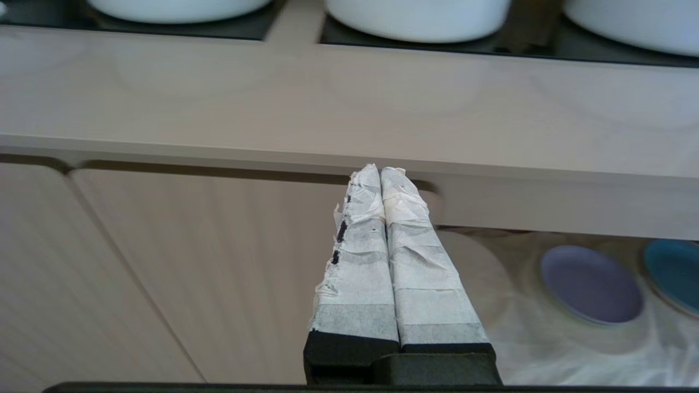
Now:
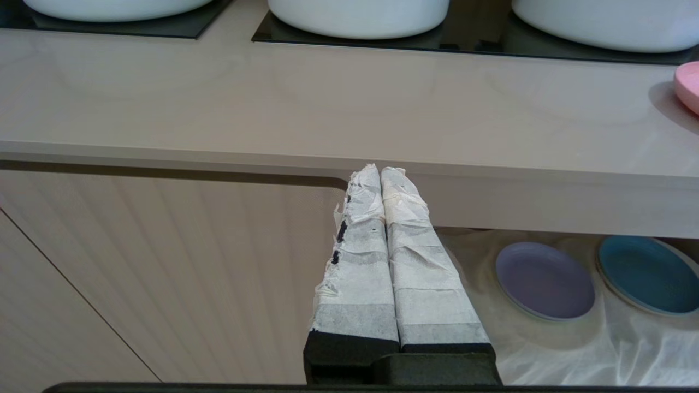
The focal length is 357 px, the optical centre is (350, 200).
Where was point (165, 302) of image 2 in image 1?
[226, 301]
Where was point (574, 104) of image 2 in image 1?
[646, 107]
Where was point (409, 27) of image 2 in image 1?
[469, 30]
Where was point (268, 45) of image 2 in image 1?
[328, 47]
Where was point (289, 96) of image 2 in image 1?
[366, 97]
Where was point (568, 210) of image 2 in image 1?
[647, 212]
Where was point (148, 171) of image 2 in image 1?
[237, 169]
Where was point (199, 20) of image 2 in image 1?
[259, 22]
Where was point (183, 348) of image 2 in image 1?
[233, 347]
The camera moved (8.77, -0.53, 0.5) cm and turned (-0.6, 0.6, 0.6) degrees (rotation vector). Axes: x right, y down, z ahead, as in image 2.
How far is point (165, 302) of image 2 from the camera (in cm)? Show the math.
Same point in image 1: (226, 301)
Lens distortion: small
Corrected for the turn = (226, 301) rotated by (0.6, -0.6, -0.6) degrees = (223, 299)
Disparity in x = 223 - 165 = 58 px
Pixels from centre = 223 - 350 = -127 px
Depth = (focal length × move right - pixels from centre × move ahead) / disparity = (357 × 8.77 - (-127) × 0.5) / 58 = (3130.89 - (-63.5)) / 58 = 3194.39 / 58 = 55.1 cm
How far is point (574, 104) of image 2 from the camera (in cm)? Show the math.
Same point in image 1: (646, 107)
Lens distortion: small
Corrected for the turn = (646, 107) rotated by (0.6, -0.6, -0.6) degrees = (640, 101)
Disparity in x = 640 - 574 = 66 px
Pixels from centre = 640 - 350 = 290 px
Depth = (focal length × move right - pixels from centre × move ahead) / disparity = (357 × 8.77 - 290 × 0.5) / 66 = (3130.89 - 145) / 66 = 2985.89 / 66 = 45.2 cm
